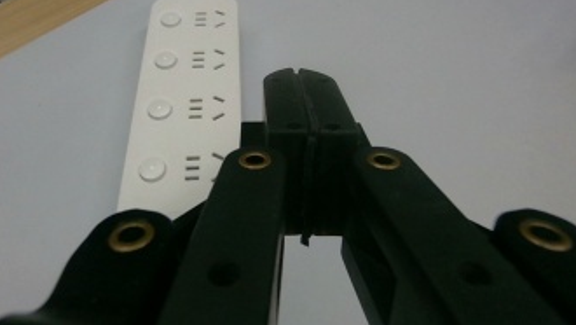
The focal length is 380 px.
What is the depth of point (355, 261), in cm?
8.0
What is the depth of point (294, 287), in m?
0.206
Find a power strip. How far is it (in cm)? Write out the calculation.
Position in the image: (185, 128)
Edges: (136, 96), (239, 114)
Apparent size = sqrt((239 - 136)**2 + (114 - 96)**2) = 105 px
True size ~ 6.8 cm
Depth = focal length * true size / apparent size = 380 * 6.8 / 105 = 24.6 cm
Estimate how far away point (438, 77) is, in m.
0.299
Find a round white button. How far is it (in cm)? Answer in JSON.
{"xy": [152, 170], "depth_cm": 21.1}
